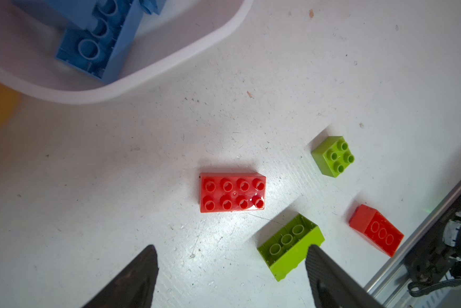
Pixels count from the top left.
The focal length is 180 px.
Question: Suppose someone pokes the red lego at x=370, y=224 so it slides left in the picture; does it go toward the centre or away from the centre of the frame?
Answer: toward the centre

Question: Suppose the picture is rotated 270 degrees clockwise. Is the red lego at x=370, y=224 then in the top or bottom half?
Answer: top

